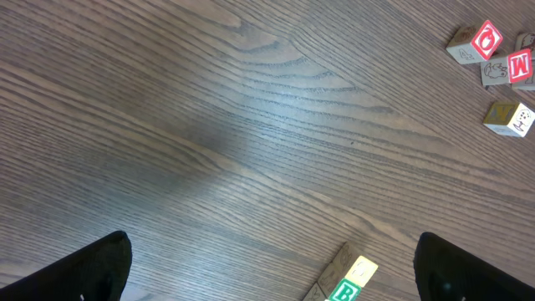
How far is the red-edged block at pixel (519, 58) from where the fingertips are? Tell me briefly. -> 35.4 centimeters in a straight line.
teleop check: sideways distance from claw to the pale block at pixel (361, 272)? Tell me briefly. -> Roughly 10.2 centimeters to the right.
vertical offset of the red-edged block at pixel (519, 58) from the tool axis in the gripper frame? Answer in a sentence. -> It's 3.4 centimeters up in the gripper's frame.
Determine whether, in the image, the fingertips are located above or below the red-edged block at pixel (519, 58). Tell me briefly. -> The fingertips appear below the red-edged block at pixel (519, 58) in the image.
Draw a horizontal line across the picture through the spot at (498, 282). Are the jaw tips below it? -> No.
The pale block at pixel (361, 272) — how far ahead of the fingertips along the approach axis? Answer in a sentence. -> I'd say 13.5 centimeters.
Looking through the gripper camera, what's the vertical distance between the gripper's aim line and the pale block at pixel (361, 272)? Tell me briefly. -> A correction of 17.5 centimeters down.
